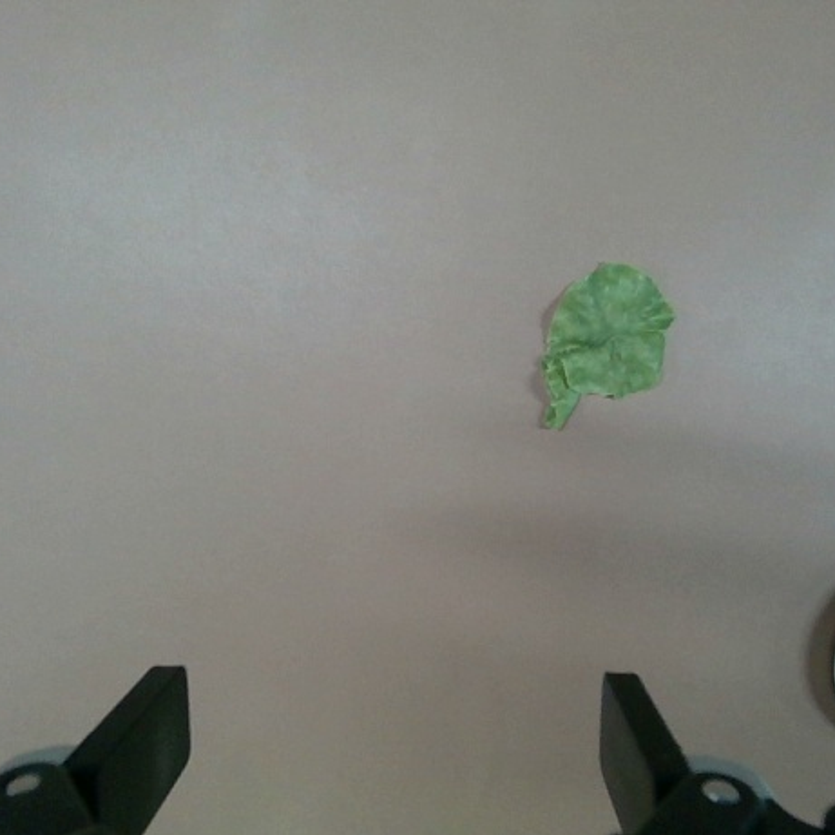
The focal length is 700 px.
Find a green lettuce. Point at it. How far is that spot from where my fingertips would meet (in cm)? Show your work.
Where the fingertips would meet: at (396, 707), depth ~ 16.4 cm
Green lettuce: at (609, 321), depth ~ 60.8 cm
Forward = object depth - fingertip depth = 60.8 - 16.4 = 44.4 cm
Right of the fingertips ~ 15.7 cm
Down from the fingertips ~ -16.7 cm
Distance = sqrt(forward**2 + right**2 + down**2) = sqrt(44.4**2 + 15.7**2 + (-16.7)**2) = 50.0 cm
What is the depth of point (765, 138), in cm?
59.1
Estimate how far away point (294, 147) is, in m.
0.58
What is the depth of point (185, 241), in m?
0.60
